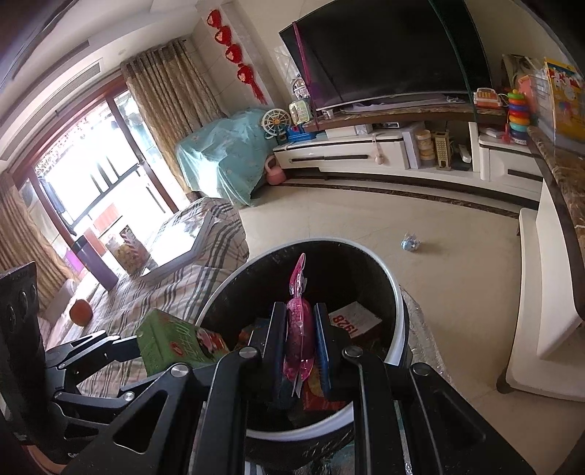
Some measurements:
Which is the more distant of the point at column 303, row 317 and the point at column 236, row 106?
The point at column 236, row 106.
What's the distance from my viewpoint to the point at column 143, row 171? Round it.
2.0 metres.
Looking at this photo, is the point at column 269, row 440 or the point at column 266, row 120 farther from where the picture was taken?
The point at column 266, row 120.
The point at column 201, row 148 — depth? Round it.
1.8 metres.
